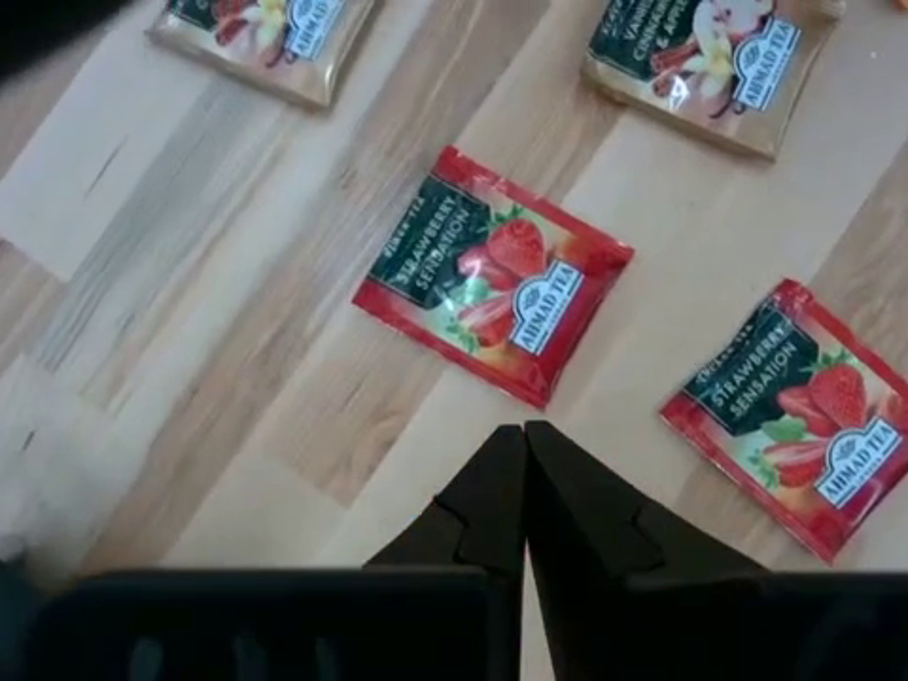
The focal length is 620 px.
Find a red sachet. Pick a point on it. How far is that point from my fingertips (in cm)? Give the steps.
Where the fingertips would meet: pixel (528, 454), depth ≈ 11.0 cm
Red sachet: pixel (801, 415), depth ≈ 20.7 cm
Forward = object depth − fingertip depth = 20.7 − 11.0 = 9.7 cm
Right of the fingertips ≈ 10.2 cm
Down from the fingertips ≈ 0.4 cm
Distance = √(forward² + right² + down²) = √(9.7² + 10.2² + 0.4²) = 14.1 cm
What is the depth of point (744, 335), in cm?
21.2
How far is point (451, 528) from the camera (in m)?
0.07
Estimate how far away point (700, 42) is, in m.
0.21
